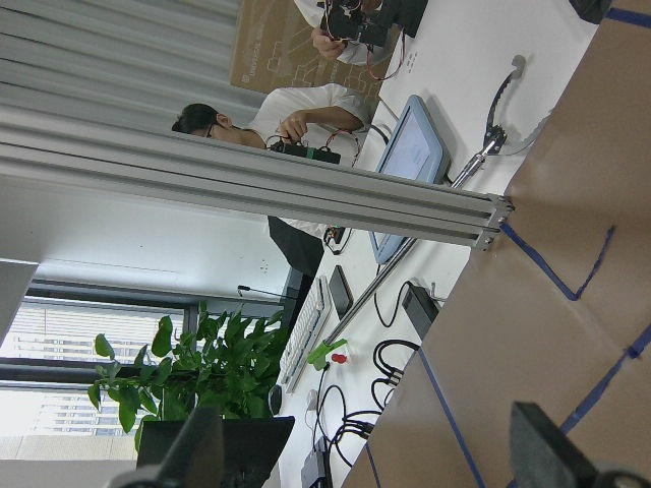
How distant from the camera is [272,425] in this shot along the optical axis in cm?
102.3

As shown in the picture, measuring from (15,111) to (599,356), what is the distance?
55.6 centimetres

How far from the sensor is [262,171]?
468 mm

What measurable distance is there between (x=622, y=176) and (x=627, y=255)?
0.241 ft

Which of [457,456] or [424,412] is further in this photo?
[424,412]

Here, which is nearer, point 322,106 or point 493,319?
point 493,319

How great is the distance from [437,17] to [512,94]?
342 mm

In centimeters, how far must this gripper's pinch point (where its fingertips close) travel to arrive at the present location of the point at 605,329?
35.8

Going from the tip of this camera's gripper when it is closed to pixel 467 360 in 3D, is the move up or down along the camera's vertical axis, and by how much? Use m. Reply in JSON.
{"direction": "down", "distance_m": 0.091}

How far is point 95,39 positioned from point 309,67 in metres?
1.37

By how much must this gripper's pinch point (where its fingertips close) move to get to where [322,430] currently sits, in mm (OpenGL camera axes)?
(-24, -431, -1078)

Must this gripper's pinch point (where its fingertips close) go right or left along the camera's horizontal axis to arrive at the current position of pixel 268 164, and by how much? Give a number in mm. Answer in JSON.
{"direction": "left", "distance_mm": 70}

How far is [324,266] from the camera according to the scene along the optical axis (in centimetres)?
140.7

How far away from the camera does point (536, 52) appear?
0.67 meters

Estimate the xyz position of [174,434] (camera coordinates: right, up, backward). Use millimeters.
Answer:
(-314, -392, -970)

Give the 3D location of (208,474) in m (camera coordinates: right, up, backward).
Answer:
(-0.033, -0.063, -0.129)

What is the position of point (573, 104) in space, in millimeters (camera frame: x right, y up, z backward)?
(257, 147, -495)

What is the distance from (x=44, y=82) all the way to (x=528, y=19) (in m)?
3.22

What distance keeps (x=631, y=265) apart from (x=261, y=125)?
3.988 feet

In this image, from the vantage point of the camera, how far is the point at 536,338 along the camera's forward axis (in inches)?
19.71

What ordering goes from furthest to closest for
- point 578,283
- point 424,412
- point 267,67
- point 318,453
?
point 267,67, point 318,453, point 424,412, point 578,283

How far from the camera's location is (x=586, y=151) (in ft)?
1.55

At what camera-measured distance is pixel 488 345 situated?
0.57 meters

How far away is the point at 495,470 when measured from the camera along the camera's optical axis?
53.2cm

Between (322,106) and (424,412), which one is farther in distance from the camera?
(322,106)

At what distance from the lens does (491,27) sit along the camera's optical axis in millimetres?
775

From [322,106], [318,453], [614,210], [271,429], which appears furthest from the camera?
[322,106]
